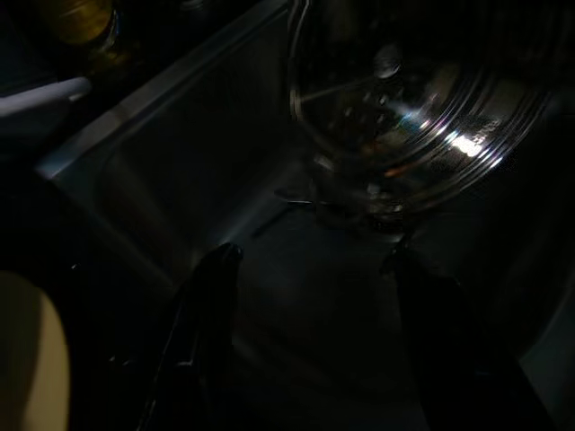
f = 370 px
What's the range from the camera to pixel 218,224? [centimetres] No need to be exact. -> Around 47 centimetres
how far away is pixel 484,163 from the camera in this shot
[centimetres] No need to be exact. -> Around 27 centimetres
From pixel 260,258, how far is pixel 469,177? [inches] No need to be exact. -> Around 10 inches
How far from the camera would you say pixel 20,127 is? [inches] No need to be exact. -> Around 11 inches
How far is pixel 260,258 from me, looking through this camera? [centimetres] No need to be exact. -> Around 46 centimetres
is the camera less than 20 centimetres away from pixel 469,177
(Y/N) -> N
